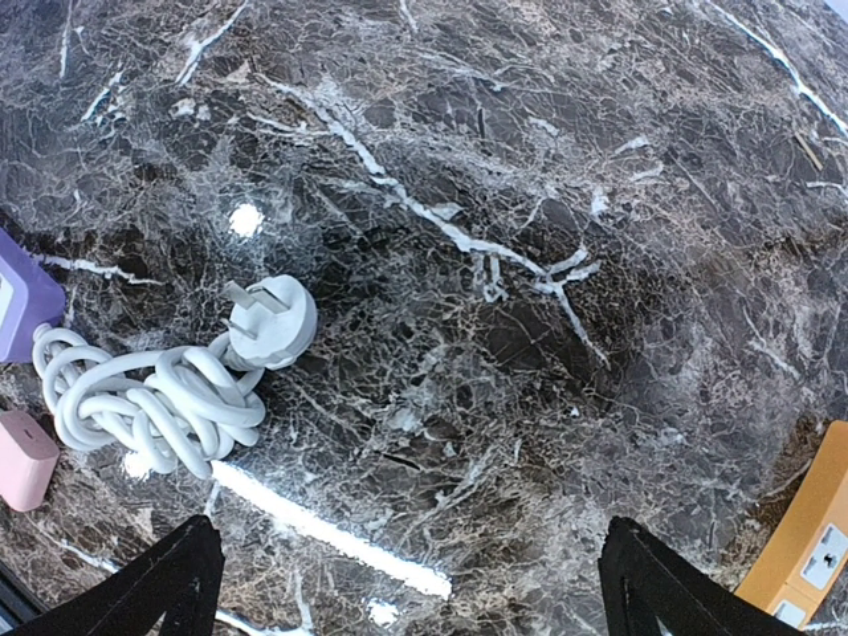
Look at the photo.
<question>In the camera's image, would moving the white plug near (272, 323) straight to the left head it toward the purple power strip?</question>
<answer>yes</answer>
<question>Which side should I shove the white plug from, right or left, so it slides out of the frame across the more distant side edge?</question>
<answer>left</answer>
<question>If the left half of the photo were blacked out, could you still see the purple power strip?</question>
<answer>no</answer>
